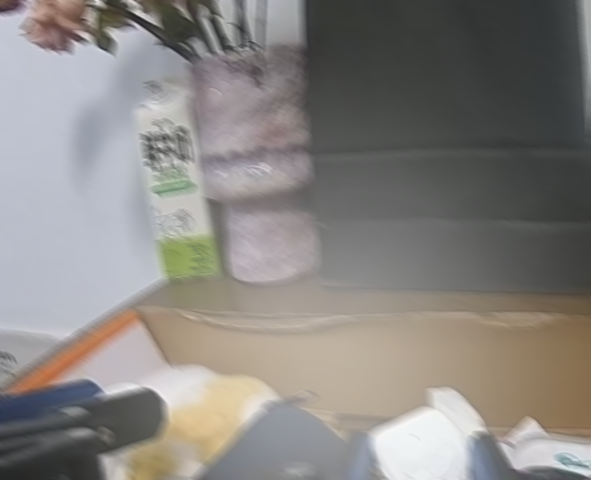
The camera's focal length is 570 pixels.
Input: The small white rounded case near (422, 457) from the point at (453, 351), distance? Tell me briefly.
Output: Roughly 6.0 inches in a straight line.
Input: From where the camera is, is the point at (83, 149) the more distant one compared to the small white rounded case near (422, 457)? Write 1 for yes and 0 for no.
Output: 1
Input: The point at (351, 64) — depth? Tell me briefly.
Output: Around 19.6 inches.
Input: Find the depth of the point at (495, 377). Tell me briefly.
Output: 10.7 inches from the camera.
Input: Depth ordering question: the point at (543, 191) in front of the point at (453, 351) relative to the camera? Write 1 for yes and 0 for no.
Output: 0
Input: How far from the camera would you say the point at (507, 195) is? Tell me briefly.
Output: Somewhere near 17.9 inches.
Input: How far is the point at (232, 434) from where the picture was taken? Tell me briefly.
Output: Somewhere near 9.5 inches.
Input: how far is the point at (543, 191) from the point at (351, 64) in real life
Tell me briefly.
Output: The distance is about 8.0 inches.
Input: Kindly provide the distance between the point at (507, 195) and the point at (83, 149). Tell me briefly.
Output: Roughly 25.6 inches.
